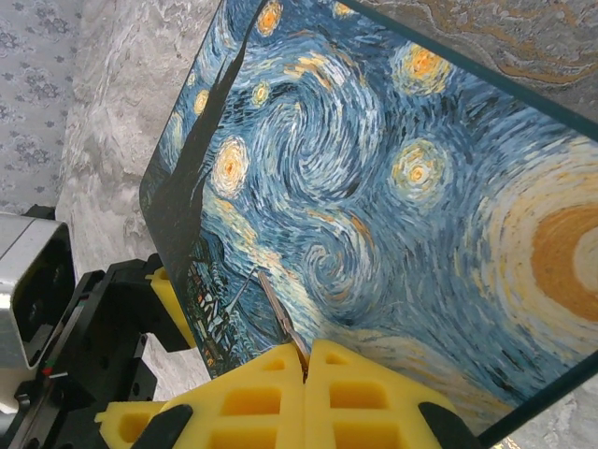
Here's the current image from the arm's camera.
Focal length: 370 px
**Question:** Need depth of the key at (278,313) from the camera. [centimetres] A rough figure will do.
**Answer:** approximately 11 centimetres

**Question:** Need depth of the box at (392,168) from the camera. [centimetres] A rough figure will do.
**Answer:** approximately 9 centimetres

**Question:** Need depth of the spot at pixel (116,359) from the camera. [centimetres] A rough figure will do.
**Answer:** approximately 18 centimetres

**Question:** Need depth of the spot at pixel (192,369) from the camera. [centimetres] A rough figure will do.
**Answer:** approximately 27 centimetres

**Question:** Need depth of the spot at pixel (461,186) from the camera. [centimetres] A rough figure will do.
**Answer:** approximately 8 centimetres

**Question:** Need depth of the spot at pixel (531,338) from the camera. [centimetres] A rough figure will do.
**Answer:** approximately 7 centimetres

